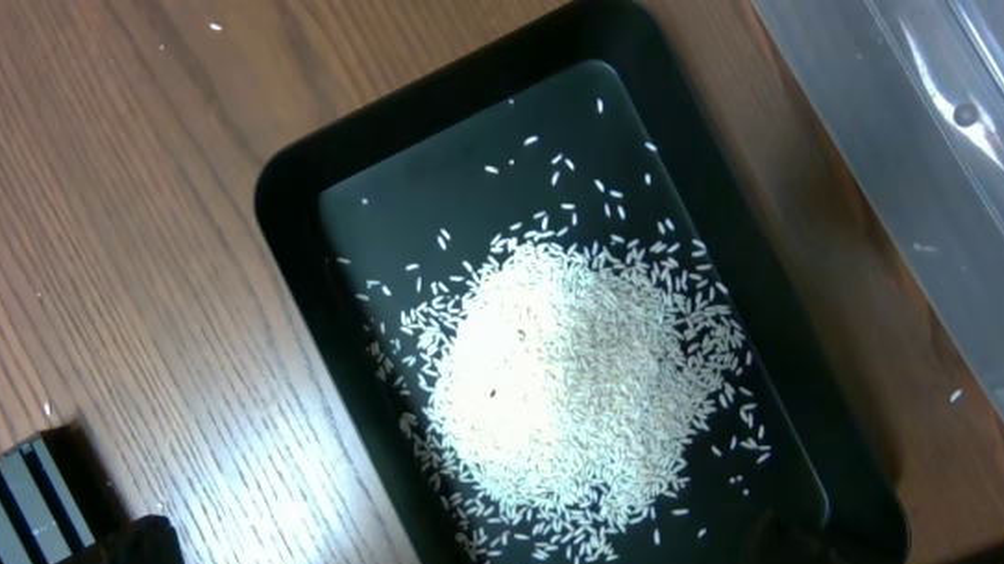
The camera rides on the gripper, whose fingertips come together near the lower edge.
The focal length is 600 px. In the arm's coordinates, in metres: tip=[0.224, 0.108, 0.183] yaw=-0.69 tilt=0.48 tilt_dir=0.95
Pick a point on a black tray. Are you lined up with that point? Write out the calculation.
Black tray: at (378, 182)
Going straight down, the gripper lands at: (471, 413)
Error right in the image ~ -0.046 m
Error up in the image ~ 0.110 m
Image right, in the arm's axes = (cos(yaw), sin(yaw)) = (cos(-0.69), sin(-0.69)) = (0.771, -0.637)
Image up, in the arm's axes = (-sin(yaw), cos(yaw)) = (0.637, 0.771)
Move = error right * image right + error up * image up = -0.046 * (0.771, -0.637) + 0.110 * (0.637, 0.771) = (0.035, 0.114) m
New position = tip + move = (0.224, 0.108) + (0.035, 0.114) = (0.259, 0.222) m
Length of the move = sqrt(0.035**2 + 0.114**2) = 0.119 m
Lined up (within 0.02 m)? 0.119 >= 0.02, so no
